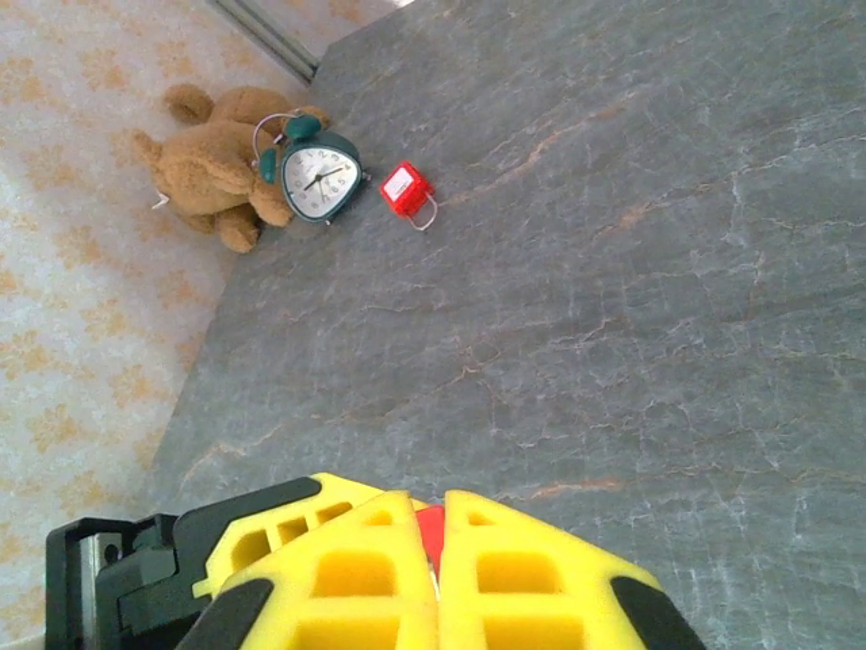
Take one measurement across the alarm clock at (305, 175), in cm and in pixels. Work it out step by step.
Real span ≈ 8.6 cm
Edges: (285, 200), (339, 135)
Span in pixels = √((339 − 285)² + (200 − 135)²) = 85 px
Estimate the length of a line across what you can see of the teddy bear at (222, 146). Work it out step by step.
Real span ≈ 20.2 cm
Edges: (192, 227), (246, 87)
Span in pixels = √((246 − 192)² + (227 − 87)²) = 150 px
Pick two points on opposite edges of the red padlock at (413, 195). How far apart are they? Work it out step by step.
Real span ≈ 4.0 cm
Edges: (396, 213), (427, 182)
Span in pixels = √((427 − 396)² + (213 − 182)²) = 44 px
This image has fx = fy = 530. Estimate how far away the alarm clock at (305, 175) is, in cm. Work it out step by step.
Depth = focal length × real span ÷ span in pixels = 530 × 8.6 ÷ 85 = 53.6 cm
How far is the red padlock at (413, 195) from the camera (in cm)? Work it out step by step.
Depth = focal length × real span ÷ span in pixels = 530 × 4.0 ÷ 44 = 48.2 cm
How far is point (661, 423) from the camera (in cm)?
28.1
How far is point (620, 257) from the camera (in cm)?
33.5
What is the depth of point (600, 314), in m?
0.33
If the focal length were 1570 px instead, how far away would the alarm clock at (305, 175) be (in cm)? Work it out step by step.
Depth = focal length × real span ÷ span in pixels = 1570 × 8.6 ÷ 85 = 158.8 cm
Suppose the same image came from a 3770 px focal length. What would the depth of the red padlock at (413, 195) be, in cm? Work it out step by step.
Depth = focal length × real span ÷ span in pixels = 3770 × 4.0 ÷ 44 = 342.7 cm
